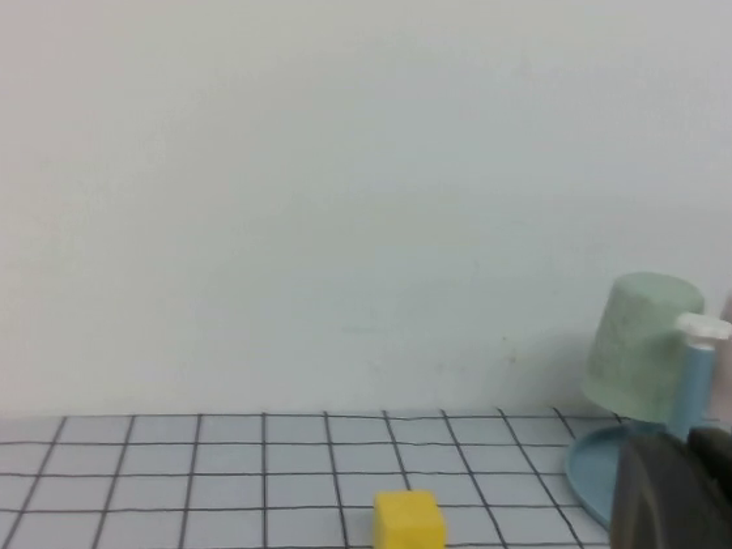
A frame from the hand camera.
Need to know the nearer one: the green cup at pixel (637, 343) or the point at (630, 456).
The point at (630, 456), by the look of it.
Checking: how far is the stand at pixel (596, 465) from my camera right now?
Around 58.3 centimeters.
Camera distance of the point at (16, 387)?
Around 60.1 centimeters.
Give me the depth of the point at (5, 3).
51.8 centimeters.
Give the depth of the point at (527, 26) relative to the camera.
56.8 centimeters.
